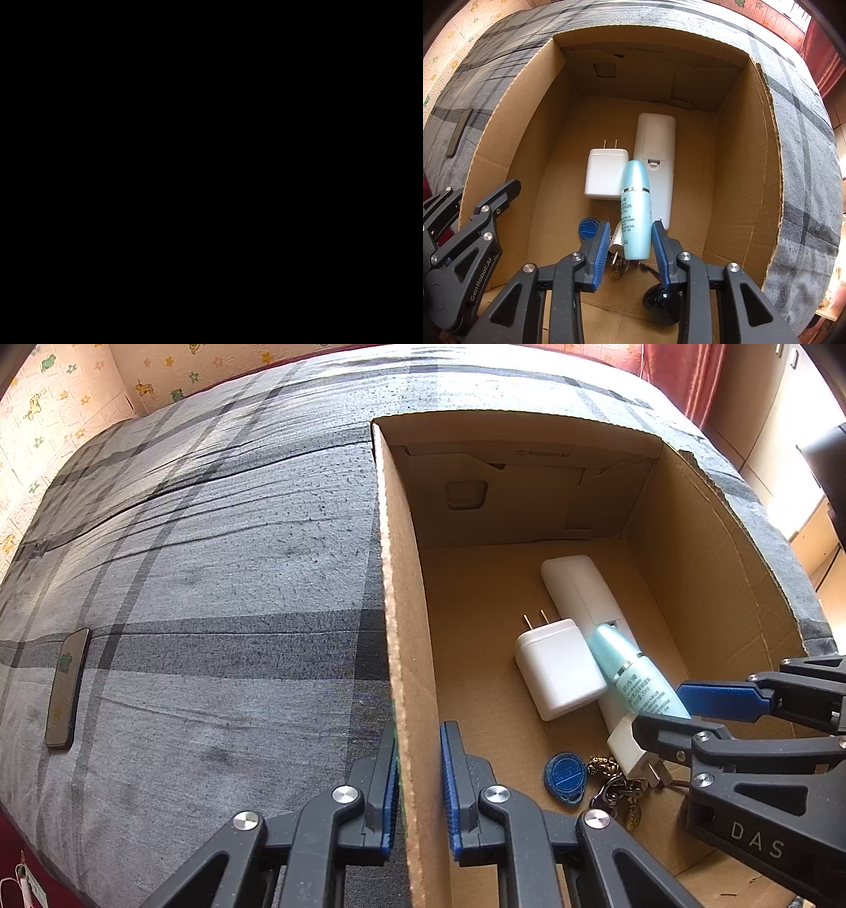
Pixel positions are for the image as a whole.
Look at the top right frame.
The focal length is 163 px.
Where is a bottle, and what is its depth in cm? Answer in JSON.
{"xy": [636, 211], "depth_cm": 12.1}
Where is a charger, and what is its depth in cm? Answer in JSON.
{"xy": [605, 175], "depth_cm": 15.8}
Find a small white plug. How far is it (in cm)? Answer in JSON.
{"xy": [616, 238], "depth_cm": 13.5}
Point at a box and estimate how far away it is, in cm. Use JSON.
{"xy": [740, 172], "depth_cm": 12.0}
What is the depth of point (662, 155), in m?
0.166
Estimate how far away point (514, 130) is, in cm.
11.5
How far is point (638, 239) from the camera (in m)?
0.114
